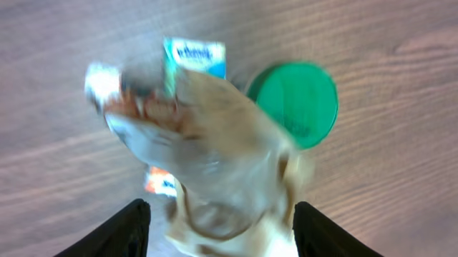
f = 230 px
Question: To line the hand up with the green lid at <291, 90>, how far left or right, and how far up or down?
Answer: right 4.4 centimetres, up 2.7 centimetres

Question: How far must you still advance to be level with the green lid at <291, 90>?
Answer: 8.7 centimetres

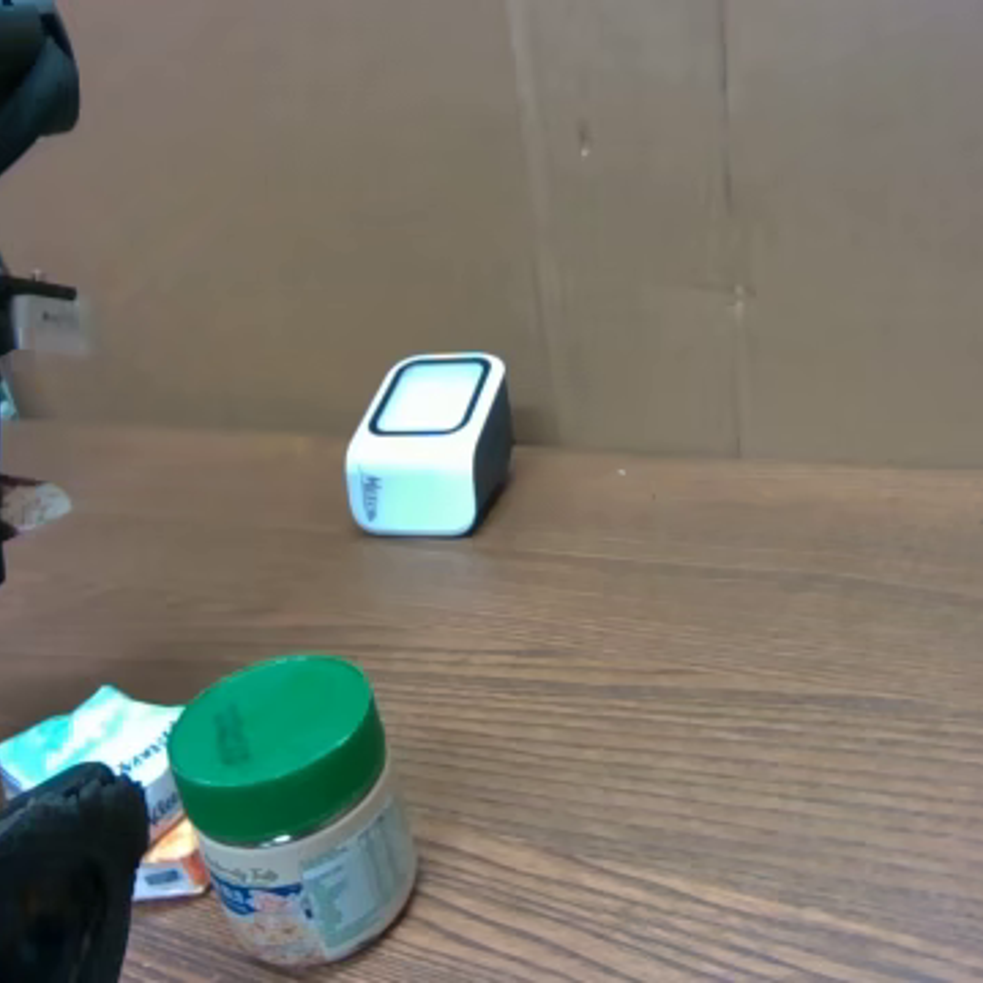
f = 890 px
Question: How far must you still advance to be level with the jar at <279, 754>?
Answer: 13.8 centimetres

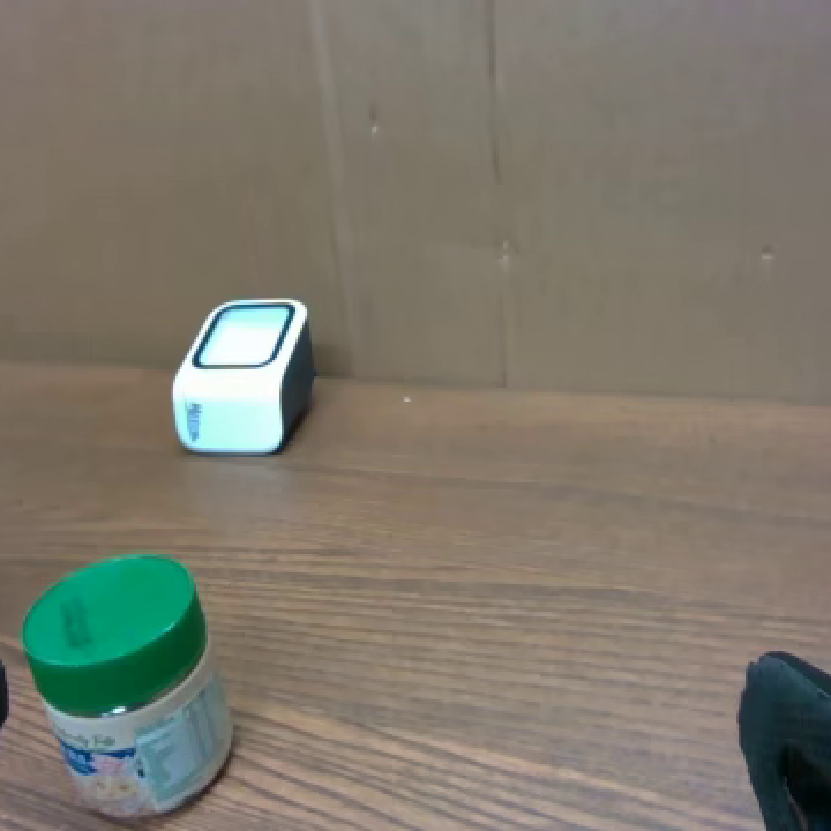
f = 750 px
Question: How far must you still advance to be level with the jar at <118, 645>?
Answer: 13.4 centimetres

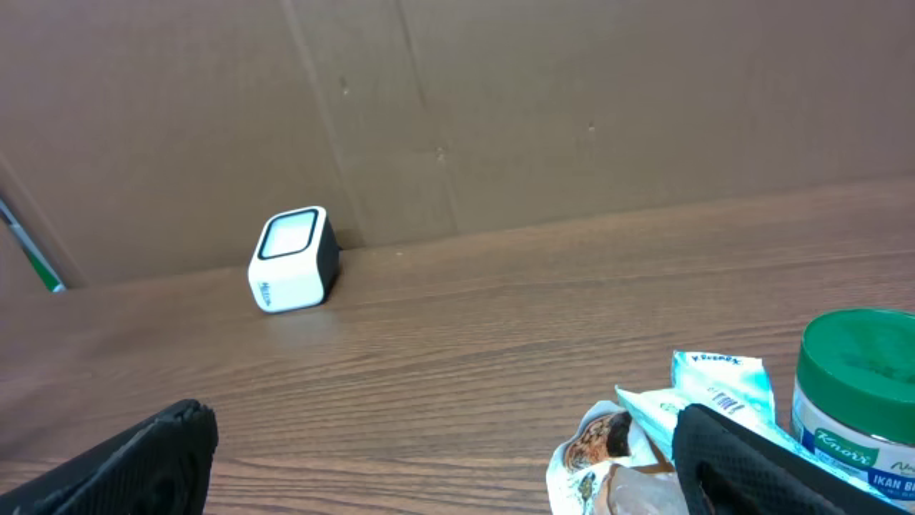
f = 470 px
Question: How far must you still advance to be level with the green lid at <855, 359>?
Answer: 9.8 centimetres

